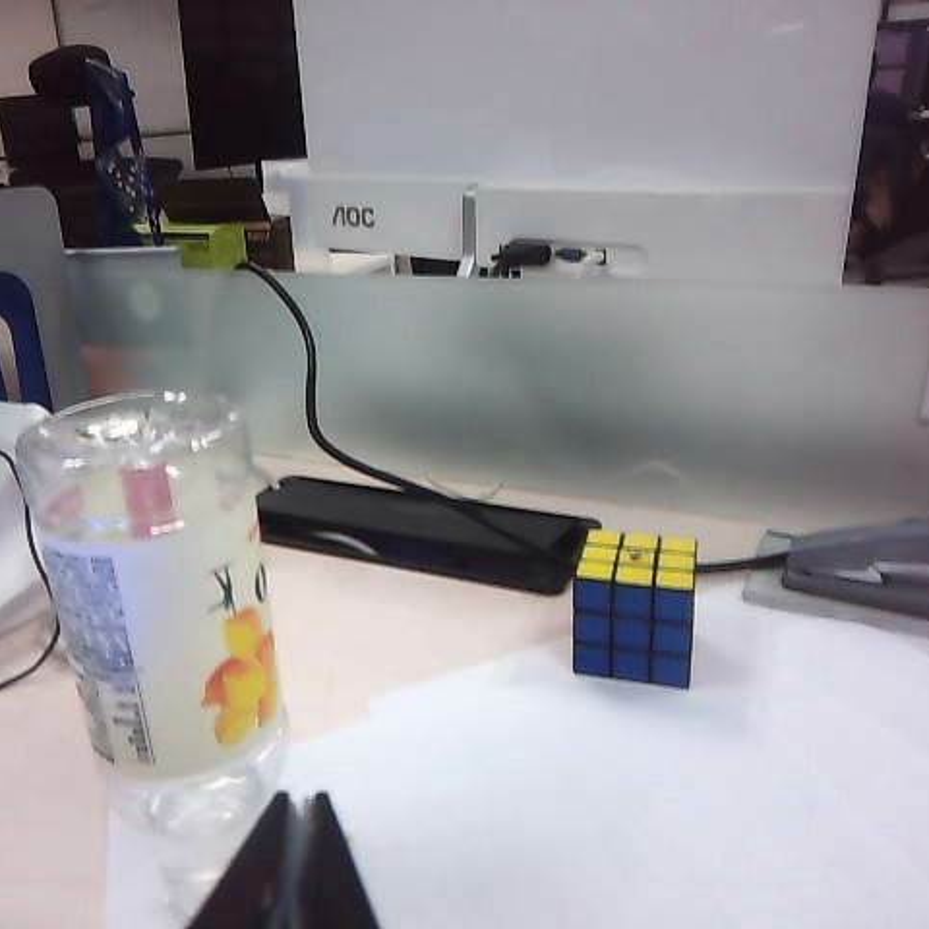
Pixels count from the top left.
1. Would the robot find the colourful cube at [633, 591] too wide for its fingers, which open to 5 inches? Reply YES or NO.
NO
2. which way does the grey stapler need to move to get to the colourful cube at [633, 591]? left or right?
left
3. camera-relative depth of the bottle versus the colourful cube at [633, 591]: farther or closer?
closer
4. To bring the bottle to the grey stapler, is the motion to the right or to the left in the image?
right
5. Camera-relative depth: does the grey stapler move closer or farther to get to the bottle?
closer
